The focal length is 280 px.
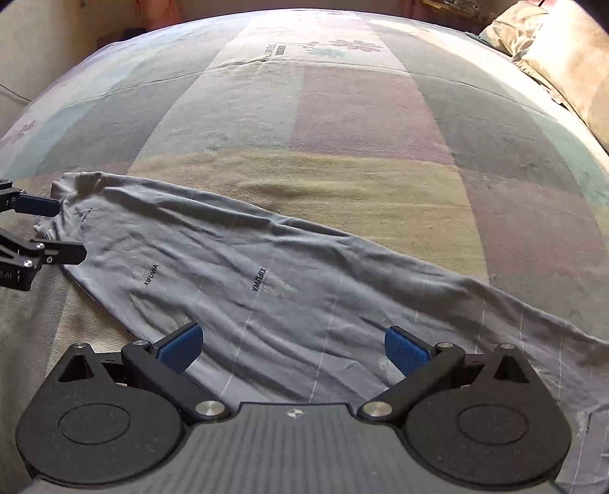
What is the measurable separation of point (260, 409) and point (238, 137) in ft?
0.908

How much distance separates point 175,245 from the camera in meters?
0.212

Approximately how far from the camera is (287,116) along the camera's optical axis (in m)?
0.293

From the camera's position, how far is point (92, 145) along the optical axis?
12.06 inches

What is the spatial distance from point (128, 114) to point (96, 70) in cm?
57.9

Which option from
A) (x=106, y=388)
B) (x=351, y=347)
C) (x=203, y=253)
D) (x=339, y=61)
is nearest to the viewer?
(x=106, y=388)

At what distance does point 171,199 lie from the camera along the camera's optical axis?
0.232 meters

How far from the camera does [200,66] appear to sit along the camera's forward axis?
41.2 centimetres

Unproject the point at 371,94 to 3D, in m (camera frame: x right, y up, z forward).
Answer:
(0.102, 0.221, 0.321)

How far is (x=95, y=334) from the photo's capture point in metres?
0.174

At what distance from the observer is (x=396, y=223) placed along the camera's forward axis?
21.4cm

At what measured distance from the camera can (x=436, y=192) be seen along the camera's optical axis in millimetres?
228

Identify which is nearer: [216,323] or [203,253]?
[216,323]

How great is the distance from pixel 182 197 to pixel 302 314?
0.148m

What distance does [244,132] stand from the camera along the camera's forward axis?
280 millimetres

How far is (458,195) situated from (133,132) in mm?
391

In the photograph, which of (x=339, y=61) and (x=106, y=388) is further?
(x=339, y=61)

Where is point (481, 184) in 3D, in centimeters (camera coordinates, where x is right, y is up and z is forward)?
(18.9, 7.7, 23.3)

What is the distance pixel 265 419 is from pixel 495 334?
18.5 centimetres

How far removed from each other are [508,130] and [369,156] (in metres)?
0.257

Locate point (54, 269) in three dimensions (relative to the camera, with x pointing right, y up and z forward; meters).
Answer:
(-0.235, -0.008, 0.205)

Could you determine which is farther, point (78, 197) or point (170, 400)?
point (78, 197)

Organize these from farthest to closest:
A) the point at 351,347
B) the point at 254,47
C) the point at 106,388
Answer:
1. the point at 254,47
2. the point at 351,347
3. the point at 106,388
